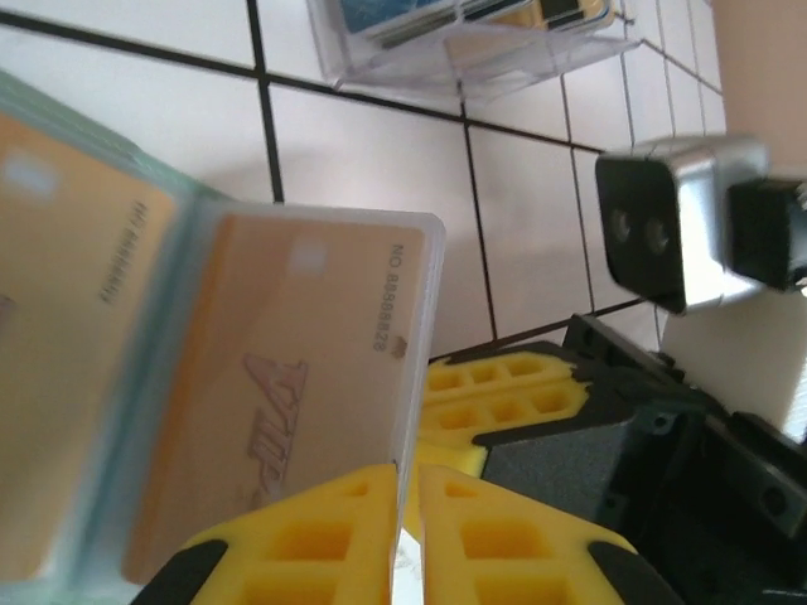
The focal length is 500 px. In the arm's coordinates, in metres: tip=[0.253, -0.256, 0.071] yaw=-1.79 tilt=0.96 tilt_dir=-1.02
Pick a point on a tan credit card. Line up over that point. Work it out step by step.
Tan credit card: at (284, 403)
Where the gripper would land: (244, 451)
Offset right in the picture ≈ -0.007 m (measured parallel to the ground, though from here the point appears right of the landing spot)
Offset up in the picture ≈ 0.015 m
Picture right, in the arm's axes = (cos(yaw), sin(yaw)) = (cos(-1.79), sin(-1.79)) = (-0.217, -0.976)
Picture up, in the arm's axes = (-sin(yaw), cos(yaw)) = (0.976, -0.217)
Move = offset right × picture right + offset up × picture up = -0.007 × (-0.217, -0.976) + 0.015 × (0.976, -0.217) = (0.016, 0.004) m
Goal = tip + move = (0.253, -0.256) + (0.016, 0.004) = (0.269, -0.252) m
Length of the move = √(0.016² + 0.004²) = 0.016 m
Lined up before moving (within 0.02 m)? 0.016 < 0.02, so yes
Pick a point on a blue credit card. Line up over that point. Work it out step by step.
Blue credit card: at (362, 19)
Where the gripper would land: (244, 451)
Offset right in the picture ≈ 0.026 m
Offset up in the picture ≈ 0.137 m
Picture right, in the arm's axes = (cos(yaw), sin(yaw)) = (cos(-1.79), sin(-1.79)) = (-0.217, -0.976)
Picture up, in the arm's axes = (-sin(yaw), cos(yaw)) = (0.976, -0.217)
Move = offset right × picture right + offset up × picture up = 0.026 × (-0.217, -0.976) + 0.137 × (0.976, -0.217) = (0.128, -0.055) m
Goal = tip + move = (0.253, -0.256) + (0.128, -0.055) = (0.381, -0.311) m
Length of the move = √(0.128² + (-0.055)²) = 0.139 m
Lined up before moving (within 0.02 m)? 0.139 ≥ 0.02, so no
